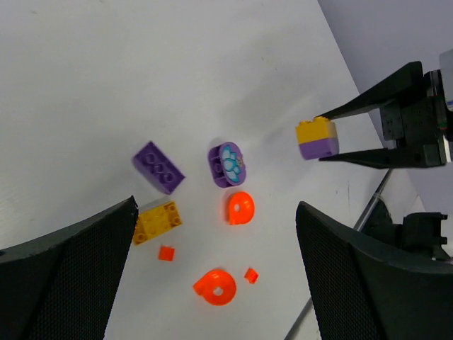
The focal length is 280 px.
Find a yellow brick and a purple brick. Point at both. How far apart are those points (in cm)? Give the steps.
Yellow brick: pixel (320, 129), depth ≈ 31.1 cm
Purple brick: pixel (150, 161), depth ≈ 33.5 cm
Offset in the image plane ≈ 20.0 cm
Depth offset = 33.5 - 31.1 = 2.4 cm
Distance = √(offset in the image plane² + depth offset²) = √(20.0² + 2.4²) = 20.1 cm
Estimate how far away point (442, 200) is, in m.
0.77
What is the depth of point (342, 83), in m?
0.67
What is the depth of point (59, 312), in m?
0.08
